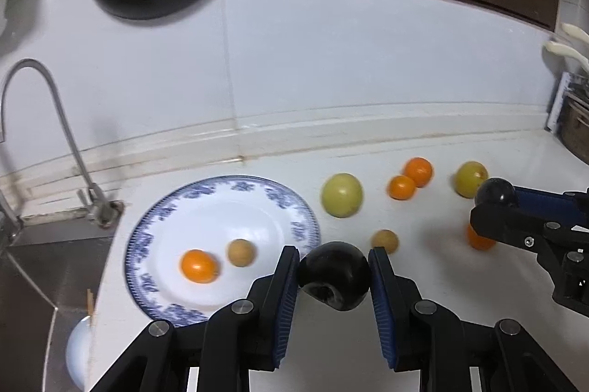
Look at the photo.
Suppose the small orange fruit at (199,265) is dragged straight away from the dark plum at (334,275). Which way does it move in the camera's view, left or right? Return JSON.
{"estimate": "left"}
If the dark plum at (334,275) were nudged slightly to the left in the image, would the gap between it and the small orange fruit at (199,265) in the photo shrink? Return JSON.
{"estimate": "yes"}
